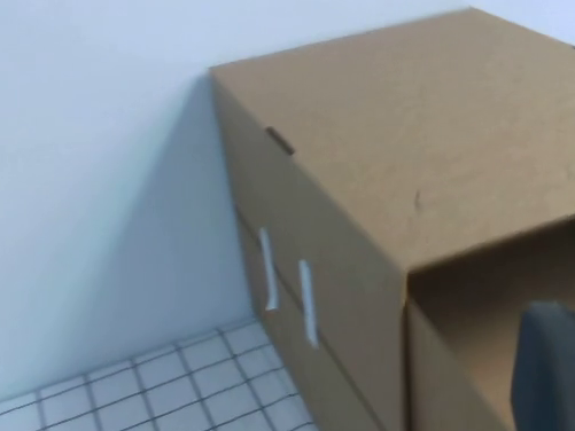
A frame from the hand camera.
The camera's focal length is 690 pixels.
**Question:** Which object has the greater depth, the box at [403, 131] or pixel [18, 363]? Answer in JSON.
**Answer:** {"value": "pixel [18, 363]"}

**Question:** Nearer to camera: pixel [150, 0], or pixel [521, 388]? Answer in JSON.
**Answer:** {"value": "pixel [521, 388]"}

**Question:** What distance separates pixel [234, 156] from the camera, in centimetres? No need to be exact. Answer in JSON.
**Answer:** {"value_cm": 60}

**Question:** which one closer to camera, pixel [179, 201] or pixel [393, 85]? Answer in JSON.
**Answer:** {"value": "pixel [393, 85]"}

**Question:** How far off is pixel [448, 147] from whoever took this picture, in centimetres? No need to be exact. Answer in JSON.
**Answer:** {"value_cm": 44}

